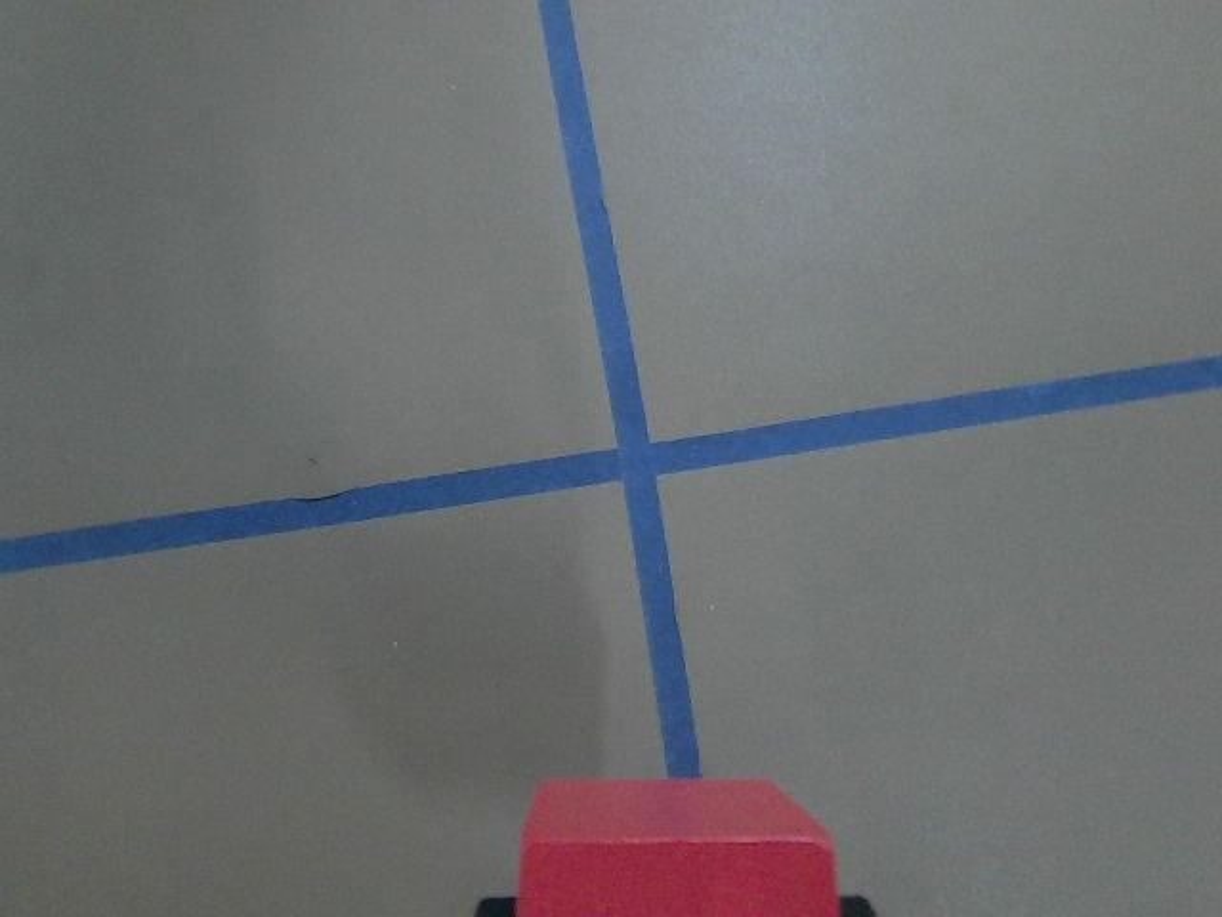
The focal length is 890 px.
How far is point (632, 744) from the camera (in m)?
0.258
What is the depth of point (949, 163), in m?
0.280
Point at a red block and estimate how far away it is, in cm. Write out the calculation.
Position in the image: (613, 849)
Edge pixels: (522, 848), (833, 848)
Size in the image = 833 - 522 = 311 px
Physical size: about 5.2 cm
Depth = focal length * physical size / size in the image = 890 * 5.2 / 311 = 14.9 cm
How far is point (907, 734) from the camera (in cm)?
25.8
